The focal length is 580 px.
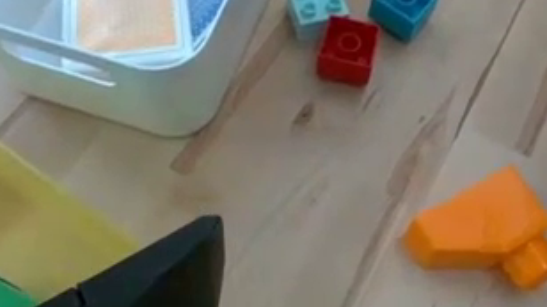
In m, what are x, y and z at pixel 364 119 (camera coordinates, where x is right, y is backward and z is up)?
(0.055, -0.336, 0.020)

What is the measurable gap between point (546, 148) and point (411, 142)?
8.2cm

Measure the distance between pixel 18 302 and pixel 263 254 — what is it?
0.388ft

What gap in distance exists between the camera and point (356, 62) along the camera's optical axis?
32.6 cm

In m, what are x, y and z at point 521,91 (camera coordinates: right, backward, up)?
(0.155, -0.344, 0.039)

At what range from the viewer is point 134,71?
26.3cm

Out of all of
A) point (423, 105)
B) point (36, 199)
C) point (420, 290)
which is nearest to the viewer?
point (420, 290)

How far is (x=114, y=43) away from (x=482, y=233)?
8.31 inches

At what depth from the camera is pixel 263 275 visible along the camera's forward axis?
0.298 metres

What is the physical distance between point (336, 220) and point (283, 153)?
1.94 inches

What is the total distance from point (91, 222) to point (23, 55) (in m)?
0.089

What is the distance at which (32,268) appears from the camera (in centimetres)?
30.1

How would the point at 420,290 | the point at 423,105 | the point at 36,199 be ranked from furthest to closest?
1. the point at 423,105
2. the point at 36,199
3. the point at 420,290

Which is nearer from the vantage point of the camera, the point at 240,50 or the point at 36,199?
the point at 36,199

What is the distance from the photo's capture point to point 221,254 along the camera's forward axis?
0.109 meters

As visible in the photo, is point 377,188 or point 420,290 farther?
point 377,188

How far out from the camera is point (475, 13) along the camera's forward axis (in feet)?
1.213

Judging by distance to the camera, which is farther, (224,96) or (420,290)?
(224,96)

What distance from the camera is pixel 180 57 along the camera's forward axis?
0.303 m

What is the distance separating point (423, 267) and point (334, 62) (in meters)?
0.125

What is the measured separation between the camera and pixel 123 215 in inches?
12.33

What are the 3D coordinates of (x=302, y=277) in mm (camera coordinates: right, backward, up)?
(16, -297, -63)

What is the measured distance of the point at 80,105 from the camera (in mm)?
329
